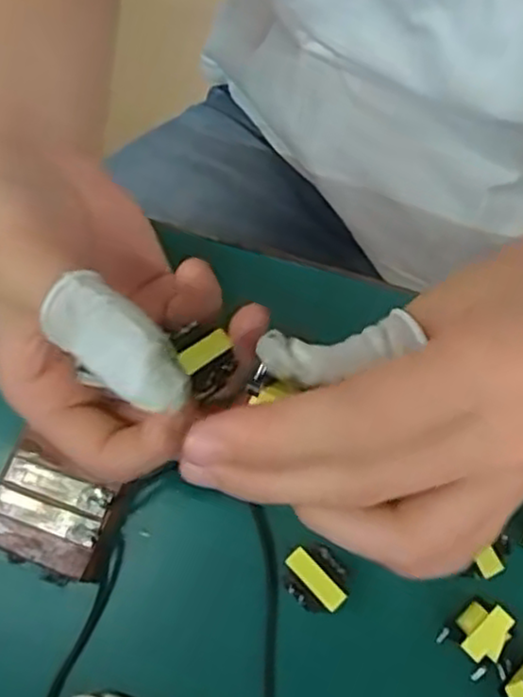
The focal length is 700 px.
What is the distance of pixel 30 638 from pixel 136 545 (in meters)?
0.053

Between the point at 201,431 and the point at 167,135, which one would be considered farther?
the point at 167,135

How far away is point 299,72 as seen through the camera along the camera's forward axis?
17.16 inches

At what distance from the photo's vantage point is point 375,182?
1.402 feet

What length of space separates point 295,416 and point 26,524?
159 mm

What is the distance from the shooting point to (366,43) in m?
0.338

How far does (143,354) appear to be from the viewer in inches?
7.97

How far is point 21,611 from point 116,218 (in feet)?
0.518

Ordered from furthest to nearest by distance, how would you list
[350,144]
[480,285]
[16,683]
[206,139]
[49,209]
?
[206,139], [350,144], [16,683], [49,209], [480,285]

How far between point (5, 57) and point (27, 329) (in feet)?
0.372

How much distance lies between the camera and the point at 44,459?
289mm

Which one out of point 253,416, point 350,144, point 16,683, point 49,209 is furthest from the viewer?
point 350,144

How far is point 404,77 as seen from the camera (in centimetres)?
33.6

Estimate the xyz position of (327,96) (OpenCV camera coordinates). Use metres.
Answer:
(0.041, -0.151, 0.429)

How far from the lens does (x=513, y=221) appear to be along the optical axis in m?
0.386

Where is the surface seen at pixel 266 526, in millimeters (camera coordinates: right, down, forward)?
(3, 71, 276)

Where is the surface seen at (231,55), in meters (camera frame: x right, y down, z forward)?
(-0.018, -0.190, 0.469)

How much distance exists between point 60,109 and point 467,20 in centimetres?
16.6

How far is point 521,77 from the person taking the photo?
0.285m

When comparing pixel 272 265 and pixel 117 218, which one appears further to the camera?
pixel 272 265

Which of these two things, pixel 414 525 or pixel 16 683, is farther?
pixel 16 683

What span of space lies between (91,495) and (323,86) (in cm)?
28.1

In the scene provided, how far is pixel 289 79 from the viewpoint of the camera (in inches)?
17.38
